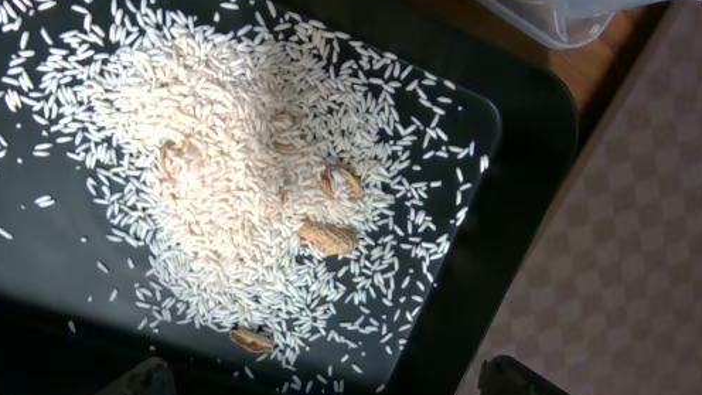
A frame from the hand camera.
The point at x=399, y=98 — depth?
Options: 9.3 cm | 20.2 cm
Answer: 20.2 cm
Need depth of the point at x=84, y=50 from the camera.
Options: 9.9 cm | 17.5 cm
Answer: 17.5 cm
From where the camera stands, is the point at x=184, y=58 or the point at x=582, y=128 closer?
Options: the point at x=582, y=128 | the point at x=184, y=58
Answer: the point at x=184, y=58
